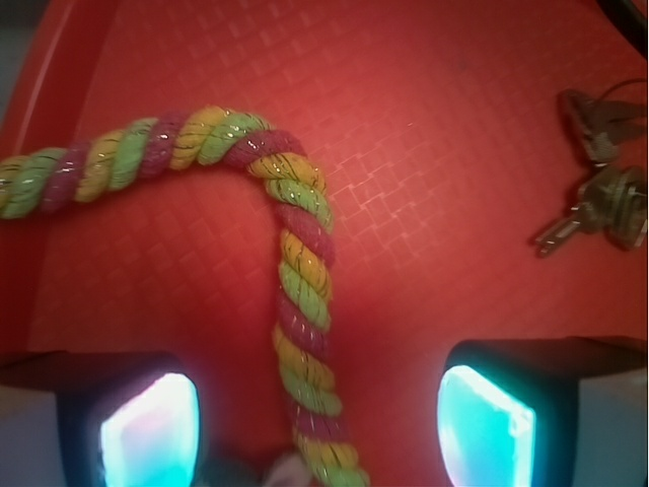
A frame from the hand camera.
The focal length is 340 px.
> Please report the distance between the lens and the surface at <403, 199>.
12.2 cm
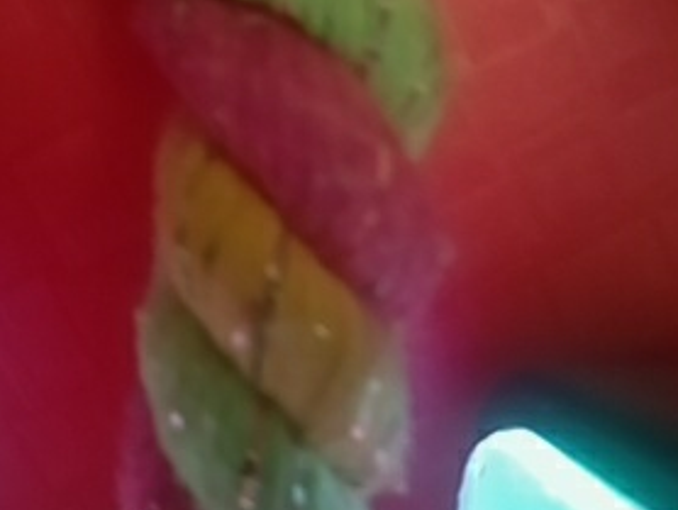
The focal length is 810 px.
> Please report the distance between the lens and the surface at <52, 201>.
6.0 cm
